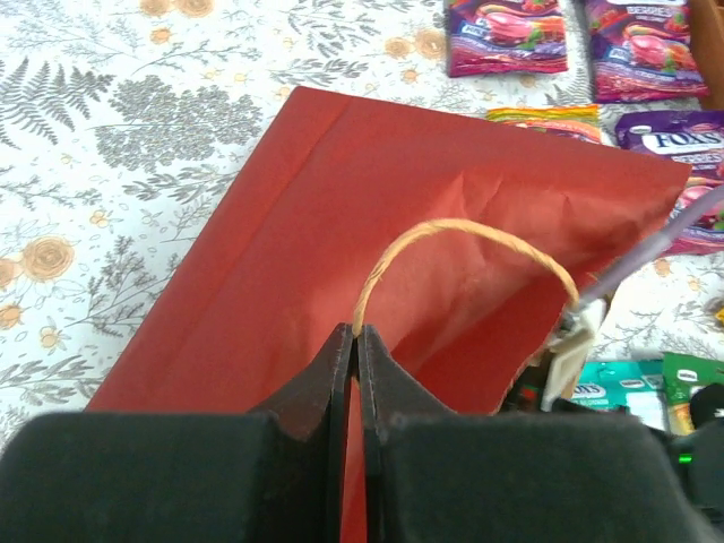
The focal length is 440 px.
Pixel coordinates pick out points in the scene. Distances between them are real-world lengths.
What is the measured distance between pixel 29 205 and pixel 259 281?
0.286 m

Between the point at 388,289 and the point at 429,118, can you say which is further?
the point at 429,118

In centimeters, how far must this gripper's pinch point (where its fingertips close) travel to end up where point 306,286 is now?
8.2

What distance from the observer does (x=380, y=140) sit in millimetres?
270

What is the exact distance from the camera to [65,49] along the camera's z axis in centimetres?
42.5

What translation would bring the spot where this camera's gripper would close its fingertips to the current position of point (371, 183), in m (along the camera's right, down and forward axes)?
(0.008, -0.072, 0.102)

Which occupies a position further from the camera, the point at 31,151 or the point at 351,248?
the point at 31,151

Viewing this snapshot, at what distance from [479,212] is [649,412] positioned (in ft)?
0.947

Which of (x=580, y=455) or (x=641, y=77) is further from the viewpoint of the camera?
(x=641, y=77)

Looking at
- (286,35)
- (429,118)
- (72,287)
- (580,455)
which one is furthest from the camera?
(286,35)

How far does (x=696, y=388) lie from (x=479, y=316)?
1.026 ft

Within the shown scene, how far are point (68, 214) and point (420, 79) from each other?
370mm

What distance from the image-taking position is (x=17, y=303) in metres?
0.356

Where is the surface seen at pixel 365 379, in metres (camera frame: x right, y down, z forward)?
(0.000, 0.022, 0.096)

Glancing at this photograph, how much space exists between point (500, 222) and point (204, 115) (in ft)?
1.072

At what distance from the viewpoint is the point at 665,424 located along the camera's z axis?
1.264 feet

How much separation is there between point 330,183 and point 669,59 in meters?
0.497

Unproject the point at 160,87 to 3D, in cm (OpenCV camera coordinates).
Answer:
(-20.2, -18.7, 42.8)

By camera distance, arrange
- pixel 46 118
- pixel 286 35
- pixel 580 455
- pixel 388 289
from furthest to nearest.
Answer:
1. pixel 286 35
2. pixel 46 118
3. pixel 388 289
4. pixel 580 455

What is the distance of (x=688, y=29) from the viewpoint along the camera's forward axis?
519mm

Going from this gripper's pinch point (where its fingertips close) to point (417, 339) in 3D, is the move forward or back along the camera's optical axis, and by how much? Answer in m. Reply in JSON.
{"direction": "forward", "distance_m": 0.062}

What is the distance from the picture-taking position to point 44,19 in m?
0.430

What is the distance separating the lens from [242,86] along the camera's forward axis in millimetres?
442

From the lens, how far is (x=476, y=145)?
0.257 metres

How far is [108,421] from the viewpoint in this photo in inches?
1.34

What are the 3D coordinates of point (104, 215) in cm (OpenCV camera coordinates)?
(-23.0, -5.5, 38.6)

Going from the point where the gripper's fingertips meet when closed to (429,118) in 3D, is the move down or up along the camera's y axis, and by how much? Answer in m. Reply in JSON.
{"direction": "up", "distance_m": 0.119}
